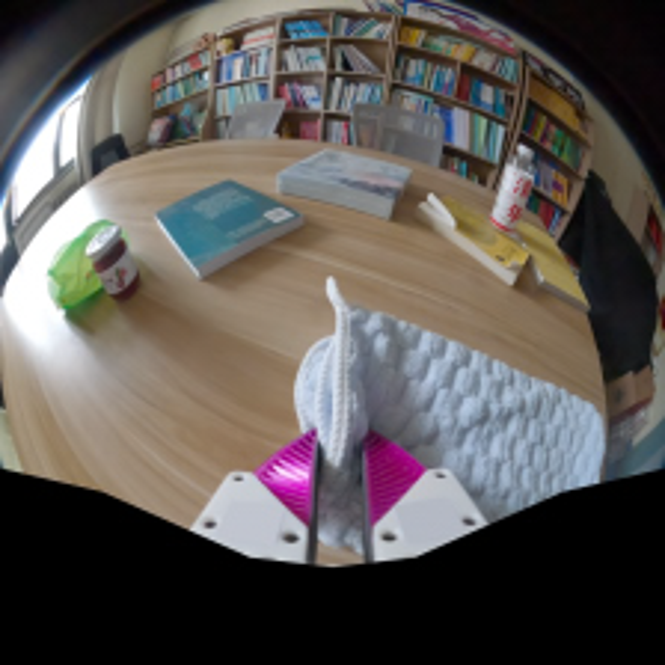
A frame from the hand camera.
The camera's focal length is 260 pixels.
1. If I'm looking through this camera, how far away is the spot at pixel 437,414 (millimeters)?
Roughly 177 mm.
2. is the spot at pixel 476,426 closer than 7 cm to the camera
no
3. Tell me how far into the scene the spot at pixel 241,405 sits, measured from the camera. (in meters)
0.203 m, roughly.
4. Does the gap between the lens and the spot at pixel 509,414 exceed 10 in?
no
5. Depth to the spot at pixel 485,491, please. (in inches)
It's about 5.4 in away.
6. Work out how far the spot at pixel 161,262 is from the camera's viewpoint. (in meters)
Close to 0.302 m.
